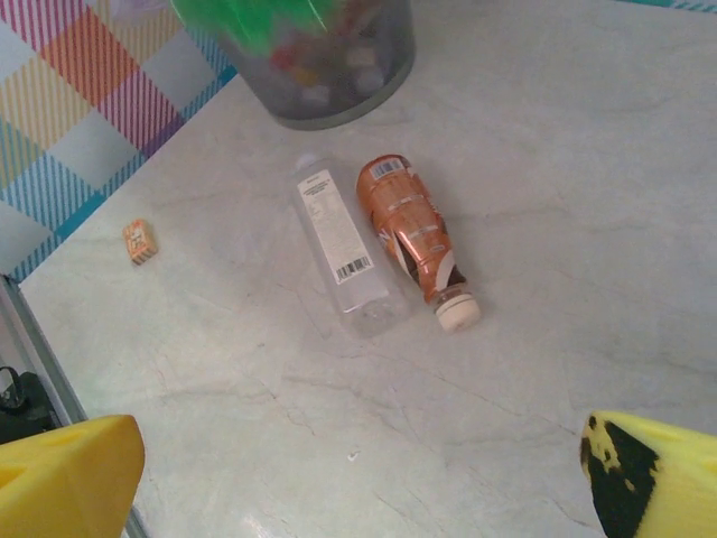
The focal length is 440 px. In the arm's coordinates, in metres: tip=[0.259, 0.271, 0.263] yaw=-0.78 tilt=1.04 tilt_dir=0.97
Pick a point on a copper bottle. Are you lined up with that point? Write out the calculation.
Copper bottle: pixel (409, 230)
Going straight down, the gripper lands at: (471, 509)
Gap right in the image ≈ -0.017 m
Gap up in the image ≈ 0.199 m
Image right, in the arm's axes = (cos(yaw), sin(yaw)) = (cos(-0.78), sin(-0.78)) = (0.711, -0.703)
Image up, in the arm's axes = (-sin(yaw), cos(yaw)) = (0.703, 0.711)
Move = gap right × image right + gap up × image up = -0.017 × (0.711, -0.703) + 0.199 × (0.703, 0.711) = (0.128, 0.153) m
New position = tip + move = (0.259, 0.271) + (0.128, 0.153) = (0.387, 0.424) m
Length of the move = √(0.128² + 0.153²) = 0.199 m
Lined up (within 0.02 m)? 0.199 ≥ 0.02, so no
